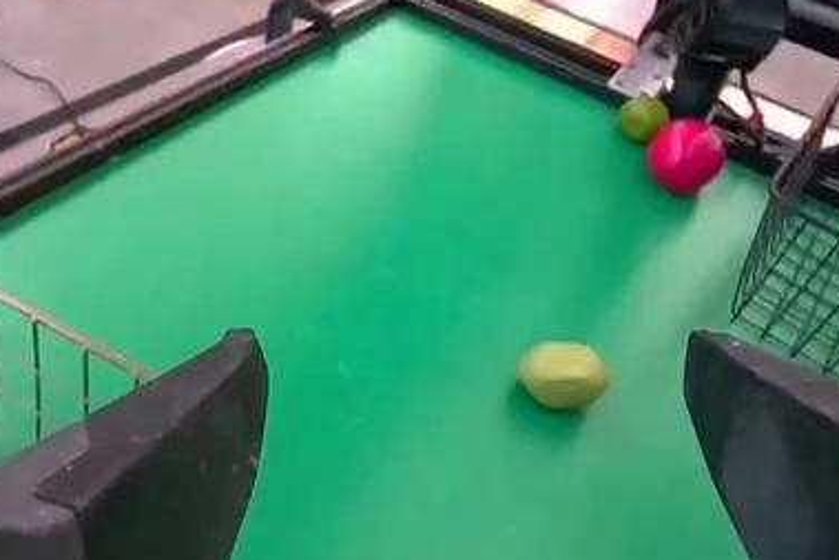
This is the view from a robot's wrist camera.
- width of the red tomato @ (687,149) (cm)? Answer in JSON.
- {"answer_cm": 6.8}
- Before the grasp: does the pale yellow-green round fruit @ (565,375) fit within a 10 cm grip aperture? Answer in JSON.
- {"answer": true}
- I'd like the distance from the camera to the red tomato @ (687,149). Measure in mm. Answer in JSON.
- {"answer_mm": 687}
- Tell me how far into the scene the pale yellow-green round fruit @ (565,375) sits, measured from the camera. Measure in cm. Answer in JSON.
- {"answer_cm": 45.8}
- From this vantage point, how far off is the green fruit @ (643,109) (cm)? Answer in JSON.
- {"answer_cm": 76.6}
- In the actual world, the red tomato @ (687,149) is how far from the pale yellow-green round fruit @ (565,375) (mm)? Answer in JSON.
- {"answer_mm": 330}
